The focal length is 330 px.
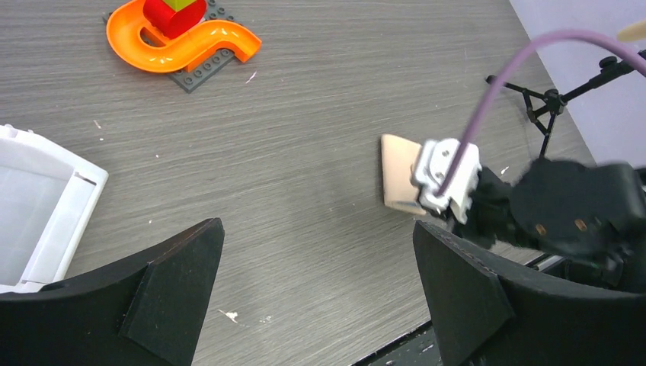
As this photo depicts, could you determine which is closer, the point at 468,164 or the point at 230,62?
the point at 468,164

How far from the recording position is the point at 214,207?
365 mm

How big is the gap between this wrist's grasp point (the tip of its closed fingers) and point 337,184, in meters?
0.285

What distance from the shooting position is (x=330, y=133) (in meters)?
0.454

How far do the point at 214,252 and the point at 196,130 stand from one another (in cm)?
28.3

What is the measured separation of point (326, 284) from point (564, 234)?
0.247m

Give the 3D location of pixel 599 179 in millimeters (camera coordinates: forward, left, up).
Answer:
(205, -174, 3)

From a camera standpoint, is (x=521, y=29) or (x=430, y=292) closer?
(x=430, y=292)

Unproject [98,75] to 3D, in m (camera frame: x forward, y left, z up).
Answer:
(0.360, 0.248, 0.120)

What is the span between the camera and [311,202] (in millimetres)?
411

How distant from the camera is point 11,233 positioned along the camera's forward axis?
0.948 feet

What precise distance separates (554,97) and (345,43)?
0.391 m

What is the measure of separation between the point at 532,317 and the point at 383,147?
421 millimetres

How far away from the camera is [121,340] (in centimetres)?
7.4

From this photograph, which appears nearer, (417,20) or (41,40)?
(41,40)

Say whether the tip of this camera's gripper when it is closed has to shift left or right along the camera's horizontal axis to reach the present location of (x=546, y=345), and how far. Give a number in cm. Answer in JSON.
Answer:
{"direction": "right", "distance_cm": 4.6}

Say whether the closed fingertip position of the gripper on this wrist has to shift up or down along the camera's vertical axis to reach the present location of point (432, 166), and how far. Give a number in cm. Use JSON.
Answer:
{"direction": "up", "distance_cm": 3.3}

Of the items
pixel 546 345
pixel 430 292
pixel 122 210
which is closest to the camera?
pixel 546 345

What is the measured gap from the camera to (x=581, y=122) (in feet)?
2.317

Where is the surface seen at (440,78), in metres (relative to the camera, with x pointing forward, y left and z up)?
(0.579, -0.208, 0.185)

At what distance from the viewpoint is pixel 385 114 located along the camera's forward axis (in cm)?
50.4

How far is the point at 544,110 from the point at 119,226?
696mm

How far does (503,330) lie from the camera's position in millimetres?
75

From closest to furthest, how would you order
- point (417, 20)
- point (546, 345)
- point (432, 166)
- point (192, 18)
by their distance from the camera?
point (546, 345) < point (432, 166) < point (192, 18) < point (417, 20)

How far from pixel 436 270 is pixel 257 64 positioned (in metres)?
0.399

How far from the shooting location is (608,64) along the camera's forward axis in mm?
523

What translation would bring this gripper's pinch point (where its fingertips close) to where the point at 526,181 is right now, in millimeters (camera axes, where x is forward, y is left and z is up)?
(85, -149, 20)
